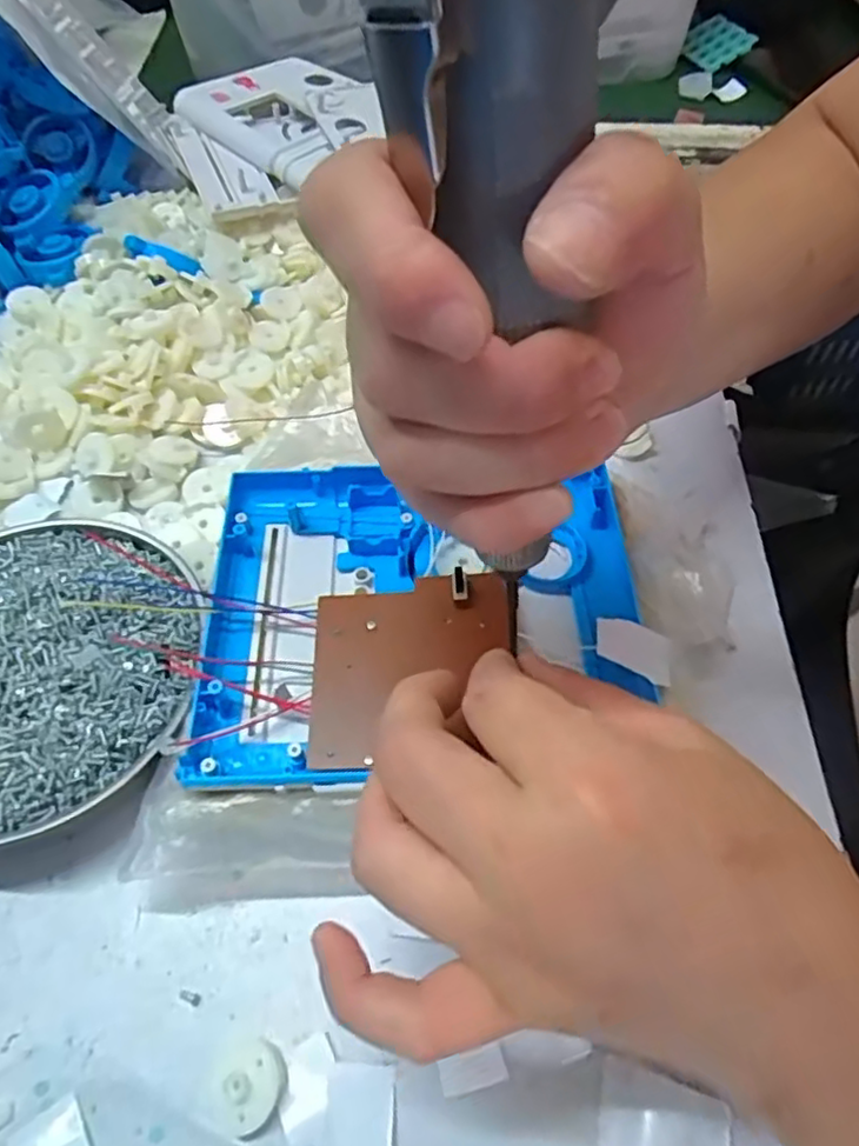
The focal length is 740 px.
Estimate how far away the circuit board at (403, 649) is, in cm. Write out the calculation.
Edges: (315, 649), (514, 649)
Physical size ≈ 7.3 cm
Size in pixels = 514 - 315 = 199 px
Depth = focal length · physical size / size in pixels = 740 · 7.3 / 199 = 27.1 cm
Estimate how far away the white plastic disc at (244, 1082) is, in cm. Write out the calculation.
Edges: (248, 1038), (248, 1139)
Physical size ≈ 3.0 cm
Size in pixels = 1139 - 1038 = 101 px
Depth = focal length · physical size / size in pixels = 740 · 3.0 / 101 = 22.0 cm
